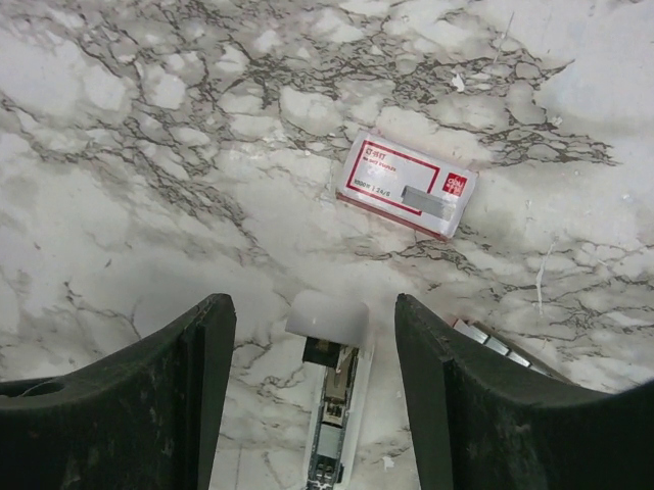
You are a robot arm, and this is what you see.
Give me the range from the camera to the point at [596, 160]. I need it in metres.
~0.230 metres
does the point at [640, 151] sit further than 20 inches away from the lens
No
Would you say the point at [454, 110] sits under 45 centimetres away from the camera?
Yes
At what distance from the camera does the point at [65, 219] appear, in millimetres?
~293 millimetres
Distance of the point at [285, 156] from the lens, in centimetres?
~26.2 centimetres
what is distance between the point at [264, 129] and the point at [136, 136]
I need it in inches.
~3.3 inches
